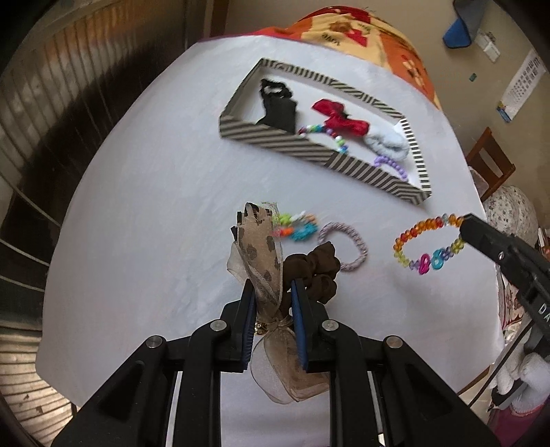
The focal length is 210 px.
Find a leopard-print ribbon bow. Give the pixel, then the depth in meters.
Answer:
(261, 248), 0.109 meters

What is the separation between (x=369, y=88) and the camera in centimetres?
37.1

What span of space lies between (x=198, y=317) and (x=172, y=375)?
117mm

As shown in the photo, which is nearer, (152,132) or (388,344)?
(388,344)

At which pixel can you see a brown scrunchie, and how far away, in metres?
[318,268], 0.140 metres

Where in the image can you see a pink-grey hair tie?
(347,248)

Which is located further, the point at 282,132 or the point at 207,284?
the point at 282,132

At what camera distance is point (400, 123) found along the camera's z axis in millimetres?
363

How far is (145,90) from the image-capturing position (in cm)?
26.0

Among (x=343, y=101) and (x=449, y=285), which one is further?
(x=343, y=101)

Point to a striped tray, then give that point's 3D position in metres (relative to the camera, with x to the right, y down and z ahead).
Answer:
(275, 141), at (0.000, -0.110, 0.245)

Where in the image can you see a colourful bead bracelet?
(296, 227)

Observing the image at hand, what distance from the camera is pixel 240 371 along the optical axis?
6.7 centimetres

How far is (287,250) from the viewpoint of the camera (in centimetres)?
21.5

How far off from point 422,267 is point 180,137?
309mm

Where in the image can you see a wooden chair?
(488, 162)

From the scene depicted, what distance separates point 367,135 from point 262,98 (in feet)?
0.594

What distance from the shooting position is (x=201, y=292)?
0.182m

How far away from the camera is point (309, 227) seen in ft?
0.734

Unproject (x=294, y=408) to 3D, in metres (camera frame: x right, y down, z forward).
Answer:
(0.019, 0.178, 0.155)

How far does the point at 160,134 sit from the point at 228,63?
0.779ft

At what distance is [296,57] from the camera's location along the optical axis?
13.72 inches

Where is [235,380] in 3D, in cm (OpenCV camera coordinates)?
(-3.7, 13.9, 15.7)
